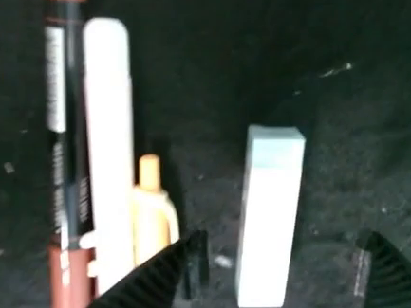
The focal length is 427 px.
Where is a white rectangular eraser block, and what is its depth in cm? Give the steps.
Pixel: (268, 215)
Opposite edges: (261, 307), (277, 127)
Span in the image = √((277 - 261)² + (307 - 127)²) = 181 px
Real span ≈ 6.7 cm
Depth = focal length · real span / span in the image = 427 · 6.7 / 181 = 15.8 cm
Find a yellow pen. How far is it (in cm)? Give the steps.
Pixel: (149, 206)
Opposite edges: (132, 210), (174, 208)
Span in the image = √((174 - 132)² + (210 - 208)²) = 42 px
Real span ≈ 1.4 cm
Depth = focal length · real span / span in the image = 427 · 1.4 / 42 = 14.2 cm
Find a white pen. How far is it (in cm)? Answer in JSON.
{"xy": [106, 129], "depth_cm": 13.4}
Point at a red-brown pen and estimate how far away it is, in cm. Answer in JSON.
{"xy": [61, 92], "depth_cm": 13.0}
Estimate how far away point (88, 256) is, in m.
0.150
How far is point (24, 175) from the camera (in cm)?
14.2
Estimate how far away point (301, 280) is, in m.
0.172
